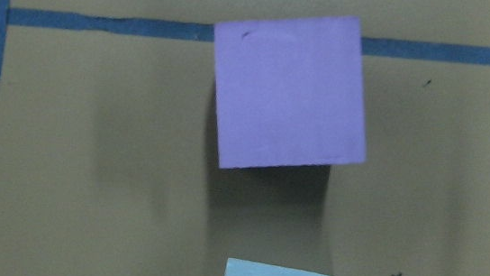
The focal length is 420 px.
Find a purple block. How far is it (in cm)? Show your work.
Pixel: (289, 74)
Edges: (216, 95), (362, 89)
Size in pixels = √((362 − 216)² + (95 − 89)²) = 146 px
True size ≈ 5.9 cm
Depth = focal length × true size / size in pixels = 420 × 5.9 / 146 = 17.0 cm
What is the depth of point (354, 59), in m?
0.17
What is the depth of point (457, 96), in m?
0.23
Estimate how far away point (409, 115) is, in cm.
22.6
